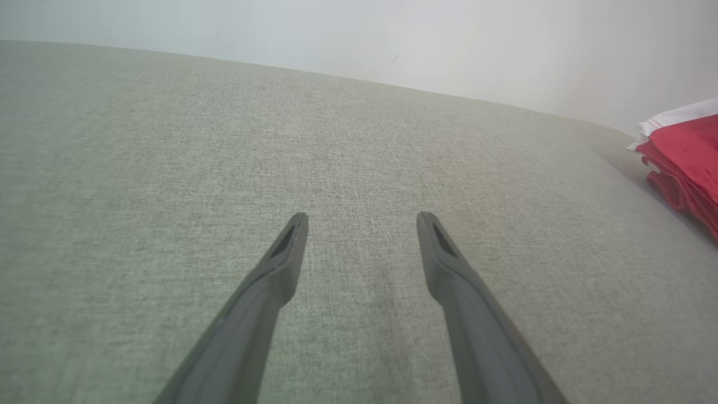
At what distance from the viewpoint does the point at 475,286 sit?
7.2 centimetres

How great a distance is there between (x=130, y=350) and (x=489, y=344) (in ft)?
0.374

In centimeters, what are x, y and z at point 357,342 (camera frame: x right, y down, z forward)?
(-0.1, 5.3, 11.0)

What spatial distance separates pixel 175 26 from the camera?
0.404m

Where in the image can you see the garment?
[687,151]

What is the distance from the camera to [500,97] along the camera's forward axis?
0.595 m

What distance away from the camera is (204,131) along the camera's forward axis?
0.175 m

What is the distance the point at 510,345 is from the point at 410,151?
172 mm

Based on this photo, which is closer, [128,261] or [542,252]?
[128,261]

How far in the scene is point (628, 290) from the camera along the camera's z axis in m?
0.164

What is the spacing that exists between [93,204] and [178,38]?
17.09 inches

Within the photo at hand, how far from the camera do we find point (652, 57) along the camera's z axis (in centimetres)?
59.2

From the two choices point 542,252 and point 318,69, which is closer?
point 542,252

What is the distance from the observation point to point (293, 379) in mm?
97

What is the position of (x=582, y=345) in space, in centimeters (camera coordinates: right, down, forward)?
(11.3, 6.8, 13.3)

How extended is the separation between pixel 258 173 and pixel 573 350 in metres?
0.190

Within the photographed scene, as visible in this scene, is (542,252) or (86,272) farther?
(542,252)

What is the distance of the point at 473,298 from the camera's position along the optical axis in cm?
7.0
